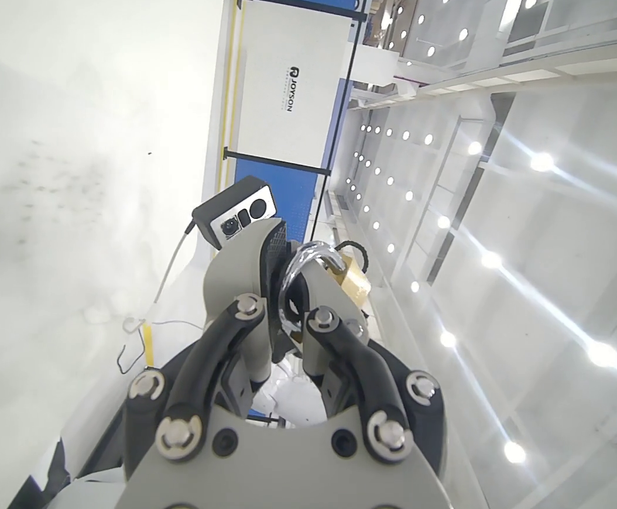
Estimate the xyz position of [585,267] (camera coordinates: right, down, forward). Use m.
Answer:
(4.591, 0.224, 4.637)

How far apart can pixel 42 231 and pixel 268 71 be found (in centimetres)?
297.8

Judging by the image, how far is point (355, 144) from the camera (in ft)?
30.593

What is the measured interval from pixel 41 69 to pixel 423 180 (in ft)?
28.906

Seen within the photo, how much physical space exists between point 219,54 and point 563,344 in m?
6.278

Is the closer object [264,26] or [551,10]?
[264,26]

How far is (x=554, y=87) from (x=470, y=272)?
3998 millimetres

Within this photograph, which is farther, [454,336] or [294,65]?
[454,336]

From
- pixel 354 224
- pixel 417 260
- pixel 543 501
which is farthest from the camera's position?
pixel 354 224

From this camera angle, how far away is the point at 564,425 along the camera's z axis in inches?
169.50

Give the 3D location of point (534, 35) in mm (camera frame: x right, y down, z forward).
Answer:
(4561, -4387, 5322)

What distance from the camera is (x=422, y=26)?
7904mm

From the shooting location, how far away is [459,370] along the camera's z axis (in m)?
6.033

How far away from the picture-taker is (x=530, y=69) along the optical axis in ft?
16.896

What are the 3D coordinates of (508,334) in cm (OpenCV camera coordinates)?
(379.0, 152.8, 541.5)

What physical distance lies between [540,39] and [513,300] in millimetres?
5120

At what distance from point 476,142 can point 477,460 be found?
683.3cm

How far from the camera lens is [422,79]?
752.2cm

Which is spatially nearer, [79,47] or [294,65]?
[79,47]

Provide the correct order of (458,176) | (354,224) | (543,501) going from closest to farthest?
(543,501)
(458,176)
(354,224)

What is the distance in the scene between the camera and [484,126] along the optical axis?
259.69 inches

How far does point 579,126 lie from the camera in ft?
15.966

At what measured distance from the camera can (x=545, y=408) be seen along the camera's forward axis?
4599mm
